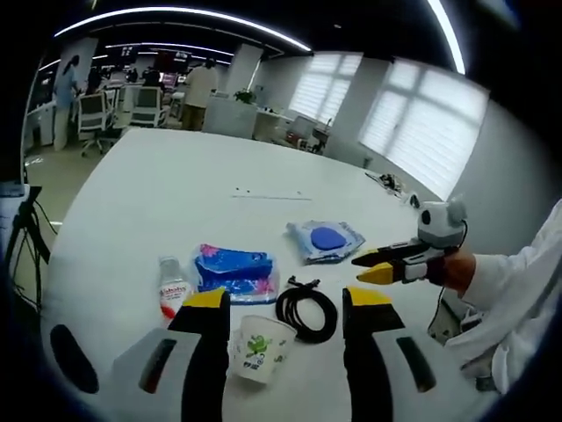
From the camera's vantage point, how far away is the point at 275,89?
4.748 meters

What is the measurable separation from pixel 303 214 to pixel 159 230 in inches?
15.30

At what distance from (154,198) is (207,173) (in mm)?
208

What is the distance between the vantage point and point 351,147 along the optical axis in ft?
5.920

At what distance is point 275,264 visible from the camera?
0.301 m

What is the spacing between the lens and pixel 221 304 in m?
0.084

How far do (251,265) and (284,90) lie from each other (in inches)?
208.80

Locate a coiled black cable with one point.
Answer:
(307, 312)

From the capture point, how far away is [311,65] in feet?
11.718

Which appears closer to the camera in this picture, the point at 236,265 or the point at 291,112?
the point at 236,265

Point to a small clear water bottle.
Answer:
(172,287)

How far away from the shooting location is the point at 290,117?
4.203 m

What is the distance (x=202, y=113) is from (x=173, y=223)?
8.442 ft

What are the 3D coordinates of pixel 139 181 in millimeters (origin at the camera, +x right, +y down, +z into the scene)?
(-394, -75, 377)

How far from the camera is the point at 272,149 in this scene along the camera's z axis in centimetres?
101.0

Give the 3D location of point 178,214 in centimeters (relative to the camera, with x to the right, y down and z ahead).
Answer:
(-23.5, 1.0, 35.5)

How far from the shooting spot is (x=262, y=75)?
5262 mm

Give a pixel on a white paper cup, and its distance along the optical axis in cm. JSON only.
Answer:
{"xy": [259, 347], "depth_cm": 16.1}

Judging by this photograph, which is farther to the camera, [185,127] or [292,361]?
[185,127]

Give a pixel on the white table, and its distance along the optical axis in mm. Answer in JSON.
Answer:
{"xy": [158, 202], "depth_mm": 354}

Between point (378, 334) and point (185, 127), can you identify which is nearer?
point (378, 334)
